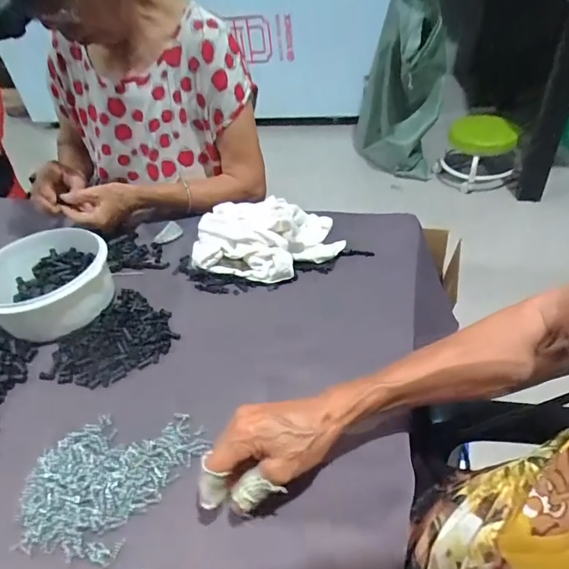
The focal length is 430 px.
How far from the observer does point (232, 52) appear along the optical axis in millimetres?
639

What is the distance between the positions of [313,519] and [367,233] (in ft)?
1.358

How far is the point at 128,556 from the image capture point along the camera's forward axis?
1.148 ft

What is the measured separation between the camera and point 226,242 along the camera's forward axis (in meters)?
0.597

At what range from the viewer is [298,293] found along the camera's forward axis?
0.581 meters

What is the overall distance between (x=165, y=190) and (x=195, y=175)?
0.067 m

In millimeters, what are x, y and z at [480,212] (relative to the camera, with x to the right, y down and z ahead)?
(740, -272, 1641)

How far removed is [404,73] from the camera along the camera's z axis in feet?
5.093

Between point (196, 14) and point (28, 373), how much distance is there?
1.857 ft

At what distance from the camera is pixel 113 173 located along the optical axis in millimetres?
813

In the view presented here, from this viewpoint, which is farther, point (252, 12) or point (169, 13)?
point (252, 12)

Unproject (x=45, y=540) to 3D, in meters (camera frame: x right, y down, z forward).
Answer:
(-0.202, 0.217, 0.363)

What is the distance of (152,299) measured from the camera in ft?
1.925

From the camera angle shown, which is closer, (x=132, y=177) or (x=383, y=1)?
(x=132, y=177)

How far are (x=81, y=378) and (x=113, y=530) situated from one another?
0.623 ft

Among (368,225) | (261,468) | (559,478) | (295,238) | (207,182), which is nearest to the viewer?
(559,478)

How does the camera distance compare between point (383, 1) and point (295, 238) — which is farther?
point (383, 1)

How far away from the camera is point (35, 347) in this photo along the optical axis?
0.541 meters

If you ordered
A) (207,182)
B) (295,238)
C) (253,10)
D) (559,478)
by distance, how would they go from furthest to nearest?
(253,10) > (207,182) > (295,238) > (559,478)

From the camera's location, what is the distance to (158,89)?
0.676 meters

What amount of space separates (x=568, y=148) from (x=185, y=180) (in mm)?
1596

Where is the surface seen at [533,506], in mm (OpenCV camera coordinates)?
(148, 132, 255)

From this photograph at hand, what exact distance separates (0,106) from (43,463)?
1.303 meters
